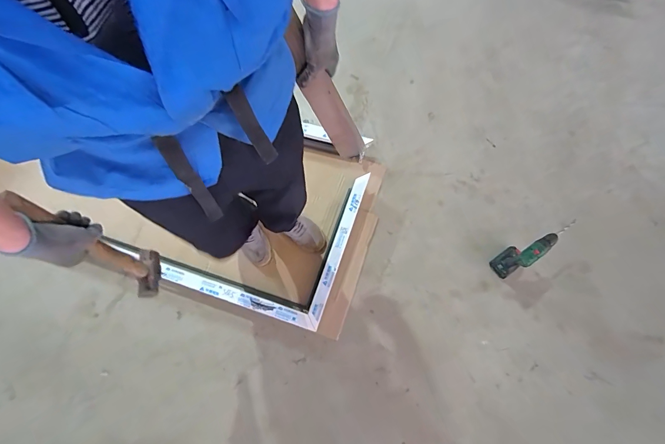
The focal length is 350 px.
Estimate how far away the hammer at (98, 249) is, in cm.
65.1
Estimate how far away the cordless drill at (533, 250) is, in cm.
120.7
